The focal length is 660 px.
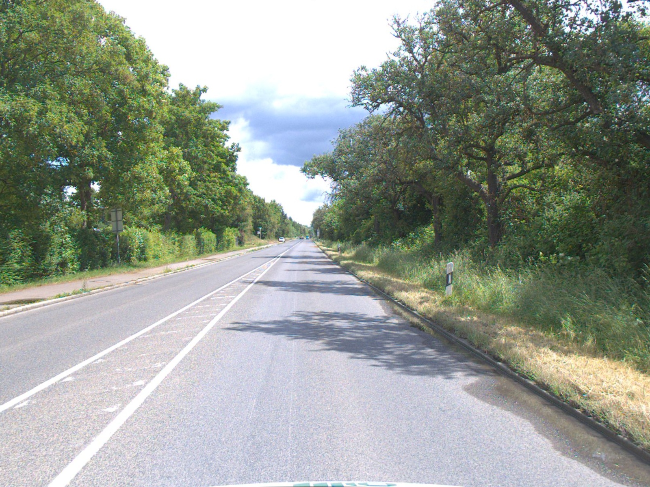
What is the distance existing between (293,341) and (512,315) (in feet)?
17.3

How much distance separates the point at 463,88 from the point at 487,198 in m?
4.19

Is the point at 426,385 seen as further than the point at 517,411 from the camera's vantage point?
Yes

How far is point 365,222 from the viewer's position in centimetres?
6665

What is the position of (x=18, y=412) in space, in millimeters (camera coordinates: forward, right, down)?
(5753, -2712, 1426)

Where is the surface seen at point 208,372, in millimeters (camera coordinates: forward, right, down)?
(7571, -1348, 1421)

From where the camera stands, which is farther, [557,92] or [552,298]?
[557,92]

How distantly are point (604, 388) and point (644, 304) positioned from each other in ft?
14.8

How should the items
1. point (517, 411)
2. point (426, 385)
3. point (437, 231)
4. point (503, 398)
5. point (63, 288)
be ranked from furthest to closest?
1. point (437, 231)
2. point (63, 288)
3. point (426, 385)
4. point (503, 398)
5. point (517, 411)

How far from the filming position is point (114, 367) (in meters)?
7.88

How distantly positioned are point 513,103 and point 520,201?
802cm

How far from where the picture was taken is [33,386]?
22.9 ft

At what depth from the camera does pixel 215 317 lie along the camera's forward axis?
12819 mm

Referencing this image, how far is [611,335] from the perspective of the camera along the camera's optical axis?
9.69 meters

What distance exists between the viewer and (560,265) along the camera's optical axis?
53.4 feet

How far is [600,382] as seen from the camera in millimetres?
6253

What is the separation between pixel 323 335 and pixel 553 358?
13.5 ft

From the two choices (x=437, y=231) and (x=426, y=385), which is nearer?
(x=426, y=385)

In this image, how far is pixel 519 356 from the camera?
779 cm

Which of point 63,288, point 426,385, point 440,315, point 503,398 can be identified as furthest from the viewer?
point 63,288

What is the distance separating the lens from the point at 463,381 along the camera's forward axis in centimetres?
738

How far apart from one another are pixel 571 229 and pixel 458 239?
33.7 ft

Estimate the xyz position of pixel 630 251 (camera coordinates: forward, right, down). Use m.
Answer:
(12.76, 5.88, 0.15)
